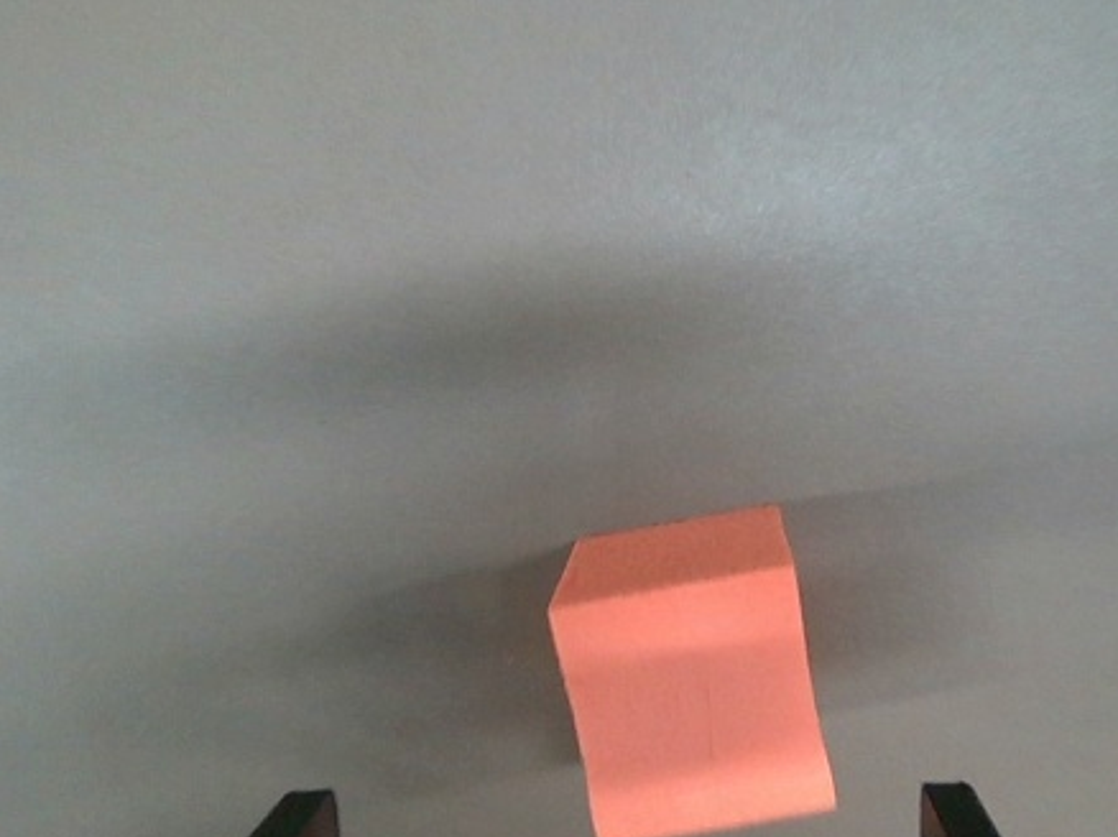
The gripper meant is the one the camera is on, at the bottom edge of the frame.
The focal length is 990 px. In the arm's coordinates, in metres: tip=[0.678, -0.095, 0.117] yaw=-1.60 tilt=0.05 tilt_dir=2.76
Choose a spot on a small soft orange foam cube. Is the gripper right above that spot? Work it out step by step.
Small soft orange foam cube: pixel (677, 623)
Spot straight below the gripper: (655, 649)
Offset right in the picture ~ 0.006 m
Offset up in the picture ~ 0.006 m
Picture right, in the arm's axes = (cos(yaw), sin(yaw)) = (cos(-1.60), sin(-1.60)) = (-0.029, -1.000)
Picture up, in the arm's axes = (-sin(yaw), cos(yaw)) = (1.000, -0.029)
Move = offset right * picture right + offset up * picture up = 0.006 * (-0.029, -1.000) + 0.006 * (1.000, -0.029) = (0.006, -0.006) m
New position = tip + move = (0.678, -0.095) + (0.006, -0.006) = (0.684, -0.101) m
Distance to move = sqrt(0.006**2 + (-0.006)**2) = 0.008 m
Lined up (within 0.02 m)? 0.008 < 0.02, so yes
